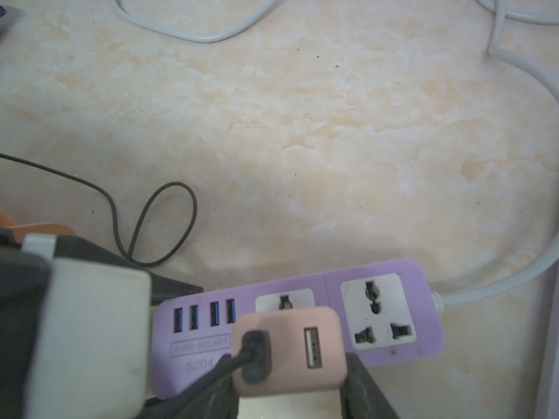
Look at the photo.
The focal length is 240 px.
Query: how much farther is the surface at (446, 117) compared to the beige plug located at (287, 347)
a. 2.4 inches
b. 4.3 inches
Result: b
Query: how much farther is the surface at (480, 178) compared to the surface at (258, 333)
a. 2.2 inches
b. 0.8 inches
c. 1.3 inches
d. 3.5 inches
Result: d
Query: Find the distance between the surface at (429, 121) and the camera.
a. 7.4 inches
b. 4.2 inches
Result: a
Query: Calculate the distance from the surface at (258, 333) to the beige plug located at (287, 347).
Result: 0.4 inches
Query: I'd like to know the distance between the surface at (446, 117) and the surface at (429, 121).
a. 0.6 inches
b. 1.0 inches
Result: a
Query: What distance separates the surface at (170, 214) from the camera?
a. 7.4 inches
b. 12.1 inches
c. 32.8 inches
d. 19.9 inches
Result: a
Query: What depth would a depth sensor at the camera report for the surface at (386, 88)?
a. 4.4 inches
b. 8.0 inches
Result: b
